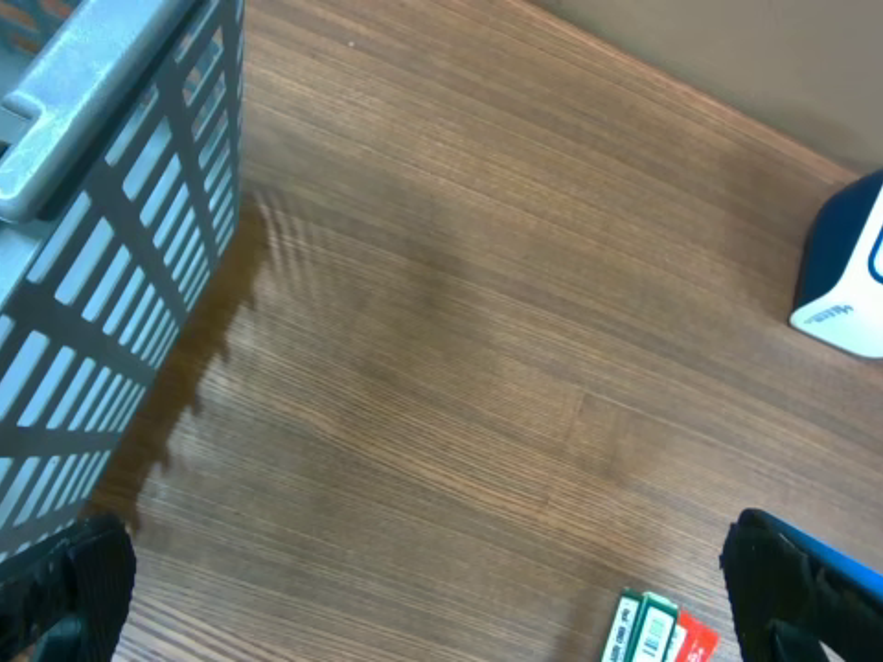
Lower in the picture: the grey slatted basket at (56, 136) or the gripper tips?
the gripper tips

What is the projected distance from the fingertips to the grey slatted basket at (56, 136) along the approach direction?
4.1 centimetres

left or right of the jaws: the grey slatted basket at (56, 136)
left

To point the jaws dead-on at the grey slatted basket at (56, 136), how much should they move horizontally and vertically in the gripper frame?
left: 6.7 centimetres / up: 5.7 centimetres

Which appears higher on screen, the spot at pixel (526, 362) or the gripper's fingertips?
the spot at pixel (526, 362)

